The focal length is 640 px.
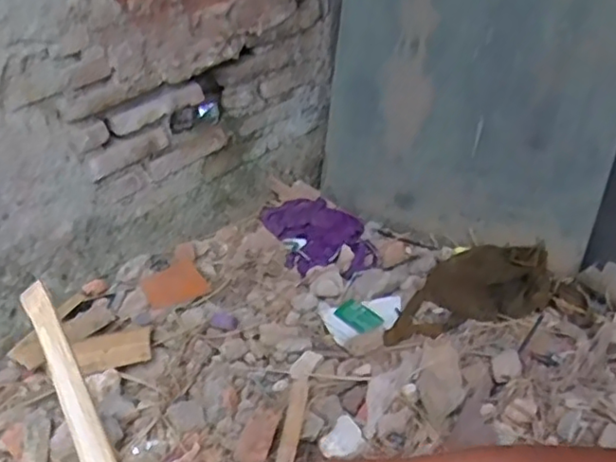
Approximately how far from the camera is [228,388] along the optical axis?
1.13m

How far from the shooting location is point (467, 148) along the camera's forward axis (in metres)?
1.34

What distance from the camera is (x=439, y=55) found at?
1395 millimetres

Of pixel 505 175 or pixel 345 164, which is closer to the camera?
pixel 505 175

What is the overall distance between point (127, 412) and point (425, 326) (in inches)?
22.42

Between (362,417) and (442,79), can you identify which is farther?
(442,79)

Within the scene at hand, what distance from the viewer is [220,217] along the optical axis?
5.190 ft

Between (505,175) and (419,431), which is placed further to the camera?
(505,175)

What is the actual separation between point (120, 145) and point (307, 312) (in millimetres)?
556

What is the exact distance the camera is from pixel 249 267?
1465mm

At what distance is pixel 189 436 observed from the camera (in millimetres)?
1061

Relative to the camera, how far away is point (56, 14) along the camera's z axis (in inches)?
49.45

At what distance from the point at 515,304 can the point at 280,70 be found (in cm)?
82.4

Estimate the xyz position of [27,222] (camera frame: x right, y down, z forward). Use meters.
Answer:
(-0.578, -0.017, 1.320)

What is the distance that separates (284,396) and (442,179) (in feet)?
1.92

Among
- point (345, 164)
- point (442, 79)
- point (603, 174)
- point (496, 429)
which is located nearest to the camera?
point (496, 429)

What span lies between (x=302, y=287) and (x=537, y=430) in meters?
0.57

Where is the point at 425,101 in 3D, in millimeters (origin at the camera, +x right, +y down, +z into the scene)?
(257, -282, 1394)

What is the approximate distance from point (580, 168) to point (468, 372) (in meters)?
0.45

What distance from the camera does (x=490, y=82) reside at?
134.6 cm

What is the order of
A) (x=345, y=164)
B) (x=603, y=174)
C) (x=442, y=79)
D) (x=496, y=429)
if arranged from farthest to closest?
(x=345, y=164), (x=442, y=79), (x=603, y=174), (x=496, y=429)

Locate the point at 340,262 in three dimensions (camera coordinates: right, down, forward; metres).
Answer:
(0.073, 0.070, 1.420)

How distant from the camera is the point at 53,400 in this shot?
1.17 m
